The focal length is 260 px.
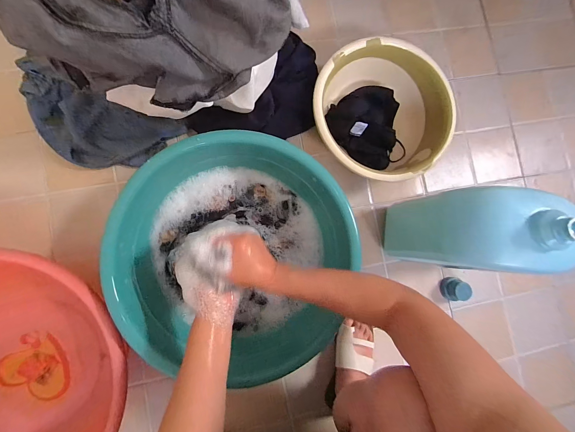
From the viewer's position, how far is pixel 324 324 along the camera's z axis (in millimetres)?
538

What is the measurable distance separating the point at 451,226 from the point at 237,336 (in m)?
0.452

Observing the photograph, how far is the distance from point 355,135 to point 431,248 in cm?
30.7

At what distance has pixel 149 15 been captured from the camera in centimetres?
30.9

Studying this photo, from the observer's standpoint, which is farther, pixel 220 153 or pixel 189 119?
pixel 189 119

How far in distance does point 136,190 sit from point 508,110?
0.958 meters

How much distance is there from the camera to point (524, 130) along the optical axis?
0.740m

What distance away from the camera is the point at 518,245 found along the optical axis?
378 mm

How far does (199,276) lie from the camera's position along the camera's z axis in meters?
0.373

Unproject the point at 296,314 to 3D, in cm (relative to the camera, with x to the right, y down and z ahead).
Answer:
(1.8, 20.5, 55.2)

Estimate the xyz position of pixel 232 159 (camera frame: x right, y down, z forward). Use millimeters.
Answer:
(-110, -113, 532)

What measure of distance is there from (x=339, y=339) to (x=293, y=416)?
0.202m

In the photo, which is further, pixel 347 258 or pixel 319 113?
pixel 319 113

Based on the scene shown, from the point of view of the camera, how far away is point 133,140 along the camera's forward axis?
0.602 meters

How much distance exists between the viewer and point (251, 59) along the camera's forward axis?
38.3cm

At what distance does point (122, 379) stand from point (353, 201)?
0.612 m

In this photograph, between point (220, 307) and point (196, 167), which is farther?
point (196, 167)

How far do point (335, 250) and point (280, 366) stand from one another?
0.259 metres

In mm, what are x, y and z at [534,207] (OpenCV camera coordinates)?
(363, -13, 387)

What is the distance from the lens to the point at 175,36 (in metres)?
0.328

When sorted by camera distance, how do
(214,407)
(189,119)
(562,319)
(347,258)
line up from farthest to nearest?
(562,319) → (189,119) → (347,258) → (214,407)

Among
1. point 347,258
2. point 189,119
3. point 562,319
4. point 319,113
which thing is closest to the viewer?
point 347,258

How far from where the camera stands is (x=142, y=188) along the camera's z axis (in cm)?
45.0
